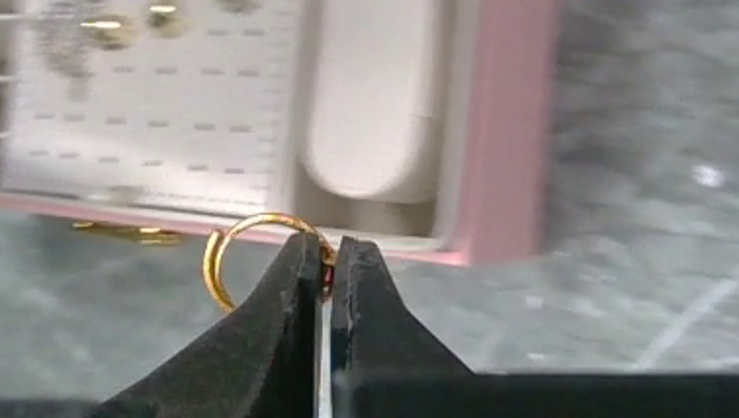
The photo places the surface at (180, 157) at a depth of 249 mm.
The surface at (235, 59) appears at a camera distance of 244 mm.
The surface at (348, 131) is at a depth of 219 mm.
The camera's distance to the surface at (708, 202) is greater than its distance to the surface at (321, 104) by 40 mm.
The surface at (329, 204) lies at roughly 234 mm from the camera.
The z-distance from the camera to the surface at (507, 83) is 236 mm.
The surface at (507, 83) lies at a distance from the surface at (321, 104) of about 53 mm.
